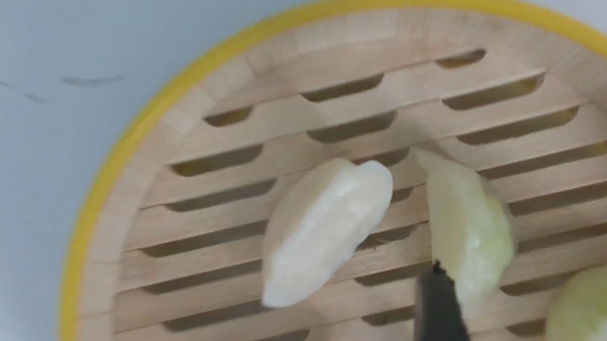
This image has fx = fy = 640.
- depth reading for the steamer @ [128, 140]: 22.8 cm
- greenish dumpling position in the image: [592, 315]
